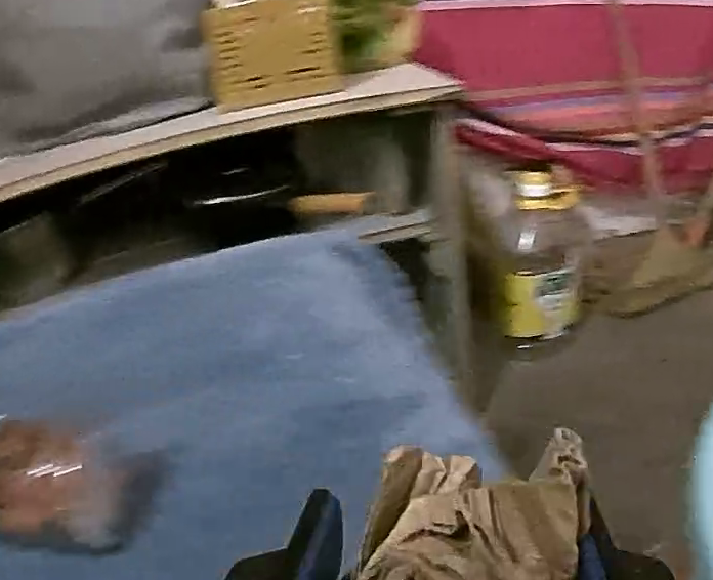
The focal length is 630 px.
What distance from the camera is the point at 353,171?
0.868m

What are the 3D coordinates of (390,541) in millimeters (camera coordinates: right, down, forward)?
(5, 41, 97)

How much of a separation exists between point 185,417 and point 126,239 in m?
0.662

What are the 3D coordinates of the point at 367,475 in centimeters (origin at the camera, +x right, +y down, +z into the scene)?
(0.4, 7.7, 25.8)

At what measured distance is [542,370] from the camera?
1094 mm

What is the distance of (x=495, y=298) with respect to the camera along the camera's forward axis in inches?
45.20

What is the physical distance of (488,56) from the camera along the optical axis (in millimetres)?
1169

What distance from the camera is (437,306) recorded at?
0.947 meters

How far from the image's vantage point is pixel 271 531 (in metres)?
0.241

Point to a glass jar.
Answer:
[6,487]

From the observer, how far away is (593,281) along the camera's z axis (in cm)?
127.9

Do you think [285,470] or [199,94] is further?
[199,94]

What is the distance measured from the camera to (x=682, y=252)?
49.22 inches

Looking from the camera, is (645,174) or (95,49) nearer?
(95,49)

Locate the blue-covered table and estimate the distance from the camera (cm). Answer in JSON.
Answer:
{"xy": [242, 364], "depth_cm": 34.3}

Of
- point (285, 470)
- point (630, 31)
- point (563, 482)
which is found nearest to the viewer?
point (563, 482)

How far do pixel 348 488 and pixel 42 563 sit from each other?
0.484 ft

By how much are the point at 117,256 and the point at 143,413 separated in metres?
0.647

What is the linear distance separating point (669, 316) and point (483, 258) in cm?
42.3

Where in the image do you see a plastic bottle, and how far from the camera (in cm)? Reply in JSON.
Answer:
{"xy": [534, 272], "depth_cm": 106.2}
